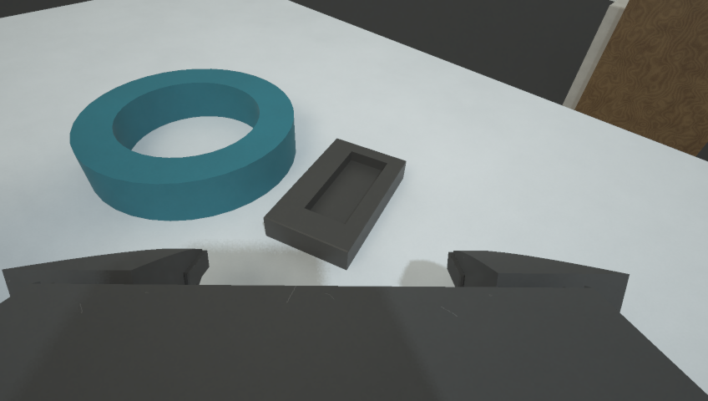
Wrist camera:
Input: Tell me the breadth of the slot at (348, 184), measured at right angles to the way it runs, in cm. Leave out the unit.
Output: 2
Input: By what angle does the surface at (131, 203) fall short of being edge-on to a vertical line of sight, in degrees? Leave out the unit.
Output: 0
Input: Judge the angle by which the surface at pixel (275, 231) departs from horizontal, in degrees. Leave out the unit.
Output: 90
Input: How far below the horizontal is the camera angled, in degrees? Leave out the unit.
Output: 43
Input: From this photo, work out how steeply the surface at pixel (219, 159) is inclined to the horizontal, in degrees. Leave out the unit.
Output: 0
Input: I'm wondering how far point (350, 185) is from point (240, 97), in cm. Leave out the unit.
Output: 10
